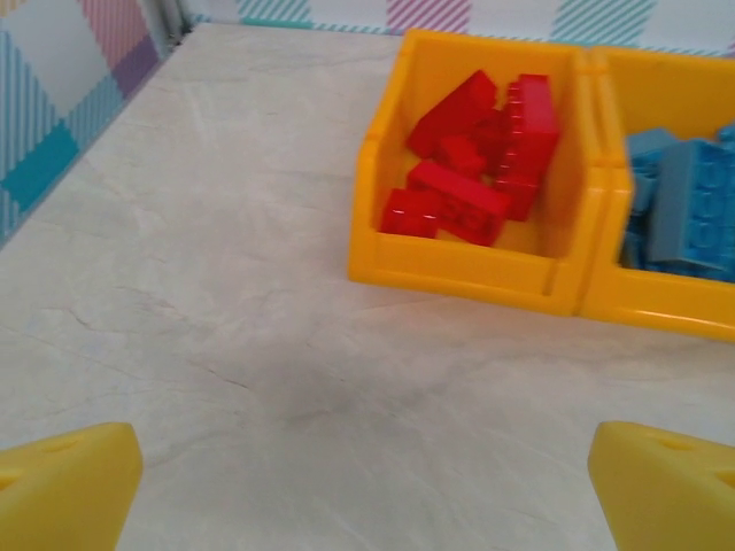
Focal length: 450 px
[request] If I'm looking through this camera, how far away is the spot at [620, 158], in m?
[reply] 0.221
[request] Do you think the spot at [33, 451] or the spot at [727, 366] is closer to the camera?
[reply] spot at [33, 451]
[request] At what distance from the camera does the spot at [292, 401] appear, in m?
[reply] 0.232
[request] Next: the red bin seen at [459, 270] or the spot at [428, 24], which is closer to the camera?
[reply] red bin seen at [459, 270]
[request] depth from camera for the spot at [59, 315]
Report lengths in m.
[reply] 0.267
